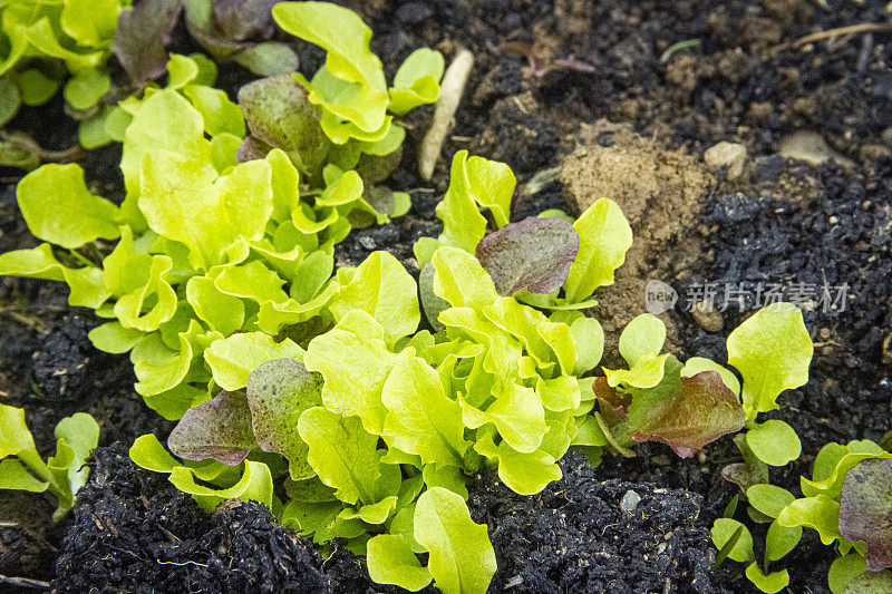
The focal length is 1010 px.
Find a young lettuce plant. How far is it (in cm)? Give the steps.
Location: (409, 407)
Edges: (188, 490), (593, 320)
Span in pixels = √((593 − 188)² + (490 − 320)²) = 439 px
Real span ≈ 14.8 cm
Depth = focal length × real span / span in pixels = 1010 × 14.8 / 439 = 34.1 cm
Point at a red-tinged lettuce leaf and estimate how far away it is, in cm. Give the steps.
Location: (692, 415)
Edges: (636, 440), (736, 396)
Span in pixels = √((736 − 636)² + (440 − 396)²) = 109 px
Real span ≈ 3.8 cm
Depth = focal length × real span / span in pixels = 1010 × 3.8 / 109 = 35.2 cm
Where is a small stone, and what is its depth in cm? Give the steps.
Location: (806, 147)
Edges: (781, 143), (834, 154)
Span in pixels = √((834 − 781)² + (154 − 143)²) = 54 px
Real span ≈ 2.4 cm
Depth = focal length × real span / span in pixels = 1010 × 2.4 / 54 = 44.9 cm
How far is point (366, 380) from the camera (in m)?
0.334
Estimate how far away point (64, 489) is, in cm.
36.7
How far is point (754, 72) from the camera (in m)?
0.453
